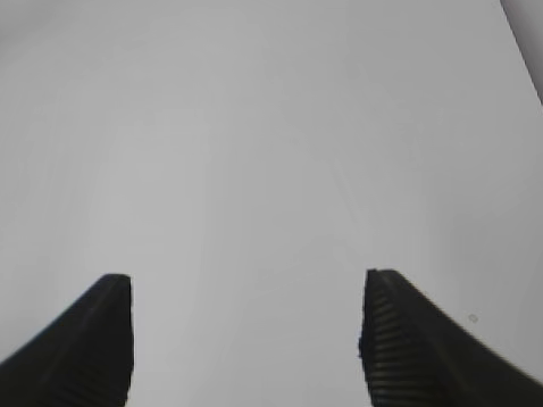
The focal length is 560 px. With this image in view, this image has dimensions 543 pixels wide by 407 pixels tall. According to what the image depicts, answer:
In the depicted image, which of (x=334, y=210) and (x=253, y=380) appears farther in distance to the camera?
(x=334, y=210)

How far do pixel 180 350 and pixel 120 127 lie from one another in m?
0.192

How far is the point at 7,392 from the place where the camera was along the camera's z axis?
0.245 ft

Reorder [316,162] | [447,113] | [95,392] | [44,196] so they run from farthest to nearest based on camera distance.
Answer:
[447,113], [316,162], [44,196], [95,392]

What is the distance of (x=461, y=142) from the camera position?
0.490 m

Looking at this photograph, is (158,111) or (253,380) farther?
(158,111)

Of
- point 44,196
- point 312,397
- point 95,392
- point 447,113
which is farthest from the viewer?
point 447,113

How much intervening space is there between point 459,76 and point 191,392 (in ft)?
1.265

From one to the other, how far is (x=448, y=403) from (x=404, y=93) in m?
0.468

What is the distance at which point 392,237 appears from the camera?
0.423 m

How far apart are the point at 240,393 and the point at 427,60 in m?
0.370

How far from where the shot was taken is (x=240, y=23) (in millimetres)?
545

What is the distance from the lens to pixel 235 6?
0.559m

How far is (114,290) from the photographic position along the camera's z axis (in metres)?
0.106

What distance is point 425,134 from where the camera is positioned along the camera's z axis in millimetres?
490

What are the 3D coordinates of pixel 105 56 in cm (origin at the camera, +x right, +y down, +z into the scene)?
(-14.8, -13.1, 49.2)

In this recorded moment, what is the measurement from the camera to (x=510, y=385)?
7.8 cm

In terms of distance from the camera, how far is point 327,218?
42.5 centimetres

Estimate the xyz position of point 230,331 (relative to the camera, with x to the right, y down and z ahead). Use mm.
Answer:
(-27, 83, 363)

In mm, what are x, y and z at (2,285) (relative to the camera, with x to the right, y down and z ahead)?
(-173, 53, 358)

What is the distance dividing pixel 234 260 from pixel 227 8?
0.940ft

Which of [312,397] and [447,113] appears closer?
[312,397]

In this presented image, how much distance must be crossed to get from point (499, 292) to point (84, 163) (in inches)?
12.63
